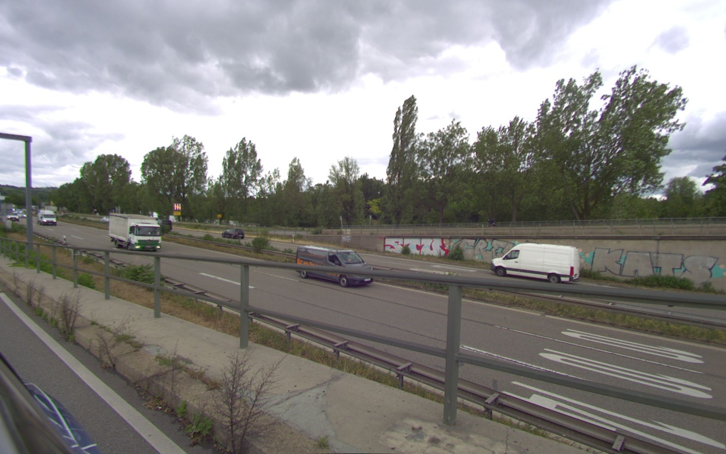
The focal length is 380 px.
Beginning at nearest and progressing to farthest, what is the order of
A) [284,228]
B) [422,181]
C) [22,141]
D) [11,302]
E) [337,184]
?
1. [11,302]
2. [22,141]
3. [422,181]
4. [337,184]
5. [284,228]

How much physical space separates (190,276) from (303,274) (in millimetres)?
6884

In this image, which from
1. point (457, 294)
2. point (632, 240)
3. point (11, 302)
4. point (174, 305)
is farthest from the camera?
point (632, 240)

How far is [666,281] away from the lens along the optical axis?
2578 centimetres

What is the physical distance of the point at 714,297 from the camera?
22.7 metres

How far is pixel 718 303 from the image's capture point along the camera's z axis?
21755 mm

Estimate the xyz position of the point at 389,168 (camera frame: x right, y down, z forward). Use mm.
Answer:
(4922, -8377, 57256)

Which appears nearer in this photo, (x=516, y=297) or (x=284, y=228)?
(x=516, y=297)

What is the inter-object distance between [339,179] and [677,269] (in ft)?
152

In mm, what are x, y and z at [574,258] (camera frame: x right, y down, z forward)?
(14382, 2105, 25005)

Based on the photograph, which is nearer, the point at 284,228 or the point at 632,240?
the point at 632,240

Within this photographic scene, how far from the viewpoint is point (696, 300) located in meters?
21.8

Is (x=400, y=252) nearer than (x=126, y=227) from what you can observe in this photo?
No

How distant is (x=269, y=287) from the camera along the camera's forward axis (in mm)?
20515

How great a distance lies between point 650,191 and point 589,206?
5.99 metres

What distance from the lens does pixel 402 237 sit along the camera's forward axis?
40.4m

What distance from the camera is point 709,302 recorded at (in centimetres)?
2160

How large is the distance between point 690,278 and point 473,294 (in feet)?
55.8

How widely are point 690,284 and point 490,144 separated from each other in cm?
2437

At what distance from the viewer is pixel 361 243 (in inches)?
1749

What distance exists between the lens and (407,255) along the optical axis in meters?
39.8

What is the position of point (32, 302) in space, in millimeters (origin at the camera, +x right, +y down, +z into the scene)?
(-6481, 1484, 7532)

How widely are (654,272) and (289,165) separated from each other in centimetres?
6554
